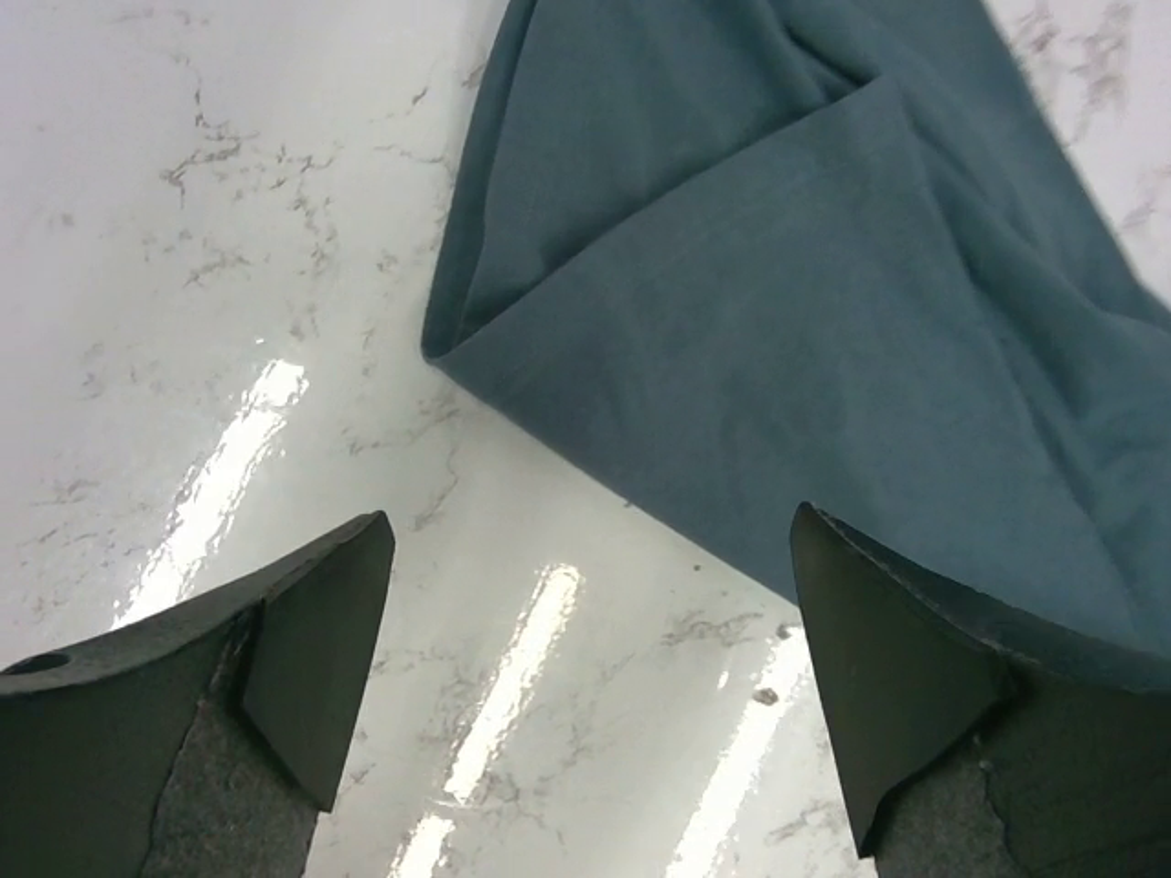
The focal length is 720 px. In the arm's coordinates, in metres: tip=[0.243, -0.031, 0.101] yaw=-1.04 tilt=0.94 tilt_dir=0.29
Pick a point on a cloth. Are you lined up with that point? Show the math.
Cloth: at (778, 255)
Going straight down, the gripper lands at: (505, 503)
Gap right in the picture ≈ 0.101 m
Gap up in the picture ≈ 0.089 m
Picture right, in the arm's axes = (cos(yaw), sin(yaw)) = (cos(-1.04), sin(-1.04)) = (0.506, -0.862)
Picture up, in the arm's axes = (-sin(yaw), cos(yaw)) = (0.862, 0.506)
Move = gap right × picture right + gap up × picture up = 0.101 × (0.506, -0.862) + 0.089 × (0.862, 0.506) = (0.128, -0.042) m
New position = tip + move = (0.243, -0.031) + (0.128, -0.042) = (0.371, -0.073) m
Distance to move = √(0.128² + (-0.042)²) = 0.135 m
Lined up (within 0.02 m)? 0.135 ≥ 0.02, so no
